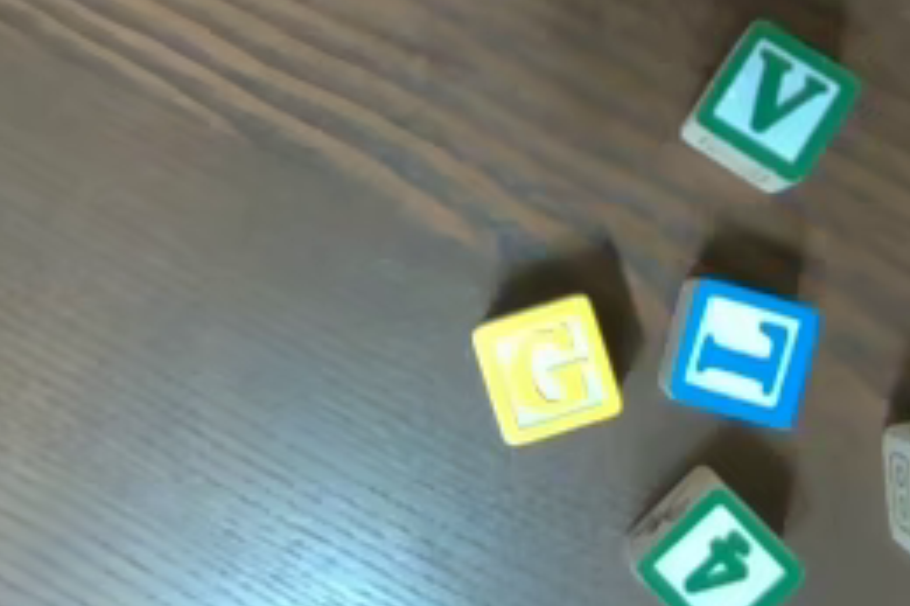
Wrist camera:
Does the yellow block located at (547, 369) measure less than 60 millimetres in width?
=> Yes.
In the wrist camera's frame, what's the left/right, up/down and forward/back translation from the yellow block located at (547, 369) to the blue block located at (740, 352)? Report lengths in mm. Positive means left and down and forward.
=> (-46, -5, -4)
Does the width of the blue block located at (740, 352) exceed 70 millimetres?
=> No.
